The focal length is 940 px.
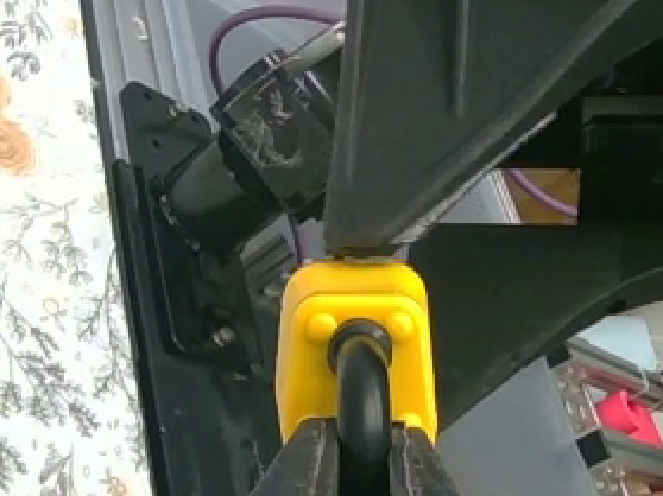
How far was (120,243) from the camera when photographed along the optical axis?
20.98 inches

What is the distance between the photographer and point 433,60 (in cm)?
18.9

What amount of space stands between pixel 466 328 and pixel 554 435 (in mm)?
610

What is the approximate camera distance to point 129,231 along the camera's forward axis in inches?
21.18

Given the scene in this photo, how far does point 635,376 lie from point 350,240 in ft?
3.019

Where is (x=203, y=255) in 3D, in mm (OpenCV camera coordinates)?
(-75, 5, 558)

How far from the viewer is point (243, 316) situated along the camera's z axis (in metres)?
0.559

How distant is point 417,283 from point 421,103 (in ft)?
0.139

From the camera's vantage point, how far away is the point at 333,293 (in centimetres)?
15.5

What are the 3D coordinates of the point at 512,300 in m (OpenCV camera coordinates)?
(0.052, 0.015, 0.264)

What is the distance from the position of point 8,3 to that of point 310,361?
1.578 feet

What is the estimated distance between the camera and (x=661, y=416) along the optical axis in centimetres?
103.0

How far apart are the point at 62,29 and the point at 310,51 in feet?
0.611

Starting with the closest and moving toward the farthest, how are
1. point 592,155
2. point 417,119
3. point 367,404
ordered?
1. point 367,404
2. point 417,119
3. point 592,155

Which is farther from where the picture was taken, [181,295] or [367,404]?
[181,295]

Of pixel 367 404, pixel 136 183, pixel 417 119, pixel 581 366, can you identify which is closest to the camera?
pixel 367 404

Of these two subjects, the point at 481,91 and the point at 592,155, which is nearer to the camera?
the point at 481,91

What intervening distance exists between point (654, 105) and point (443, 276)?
7.5 cm

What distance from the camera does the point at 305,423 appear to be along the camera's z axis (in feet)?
0.444

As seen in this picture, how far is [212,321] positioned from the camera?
535 millimetres

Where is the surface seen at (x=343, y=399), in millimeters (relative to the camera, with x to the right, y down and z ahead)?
(2, 23, 137)

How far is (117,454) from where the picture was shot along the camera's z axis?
0.438 metres

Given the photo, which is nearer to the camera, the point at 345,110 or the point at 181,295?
the point at 345,110
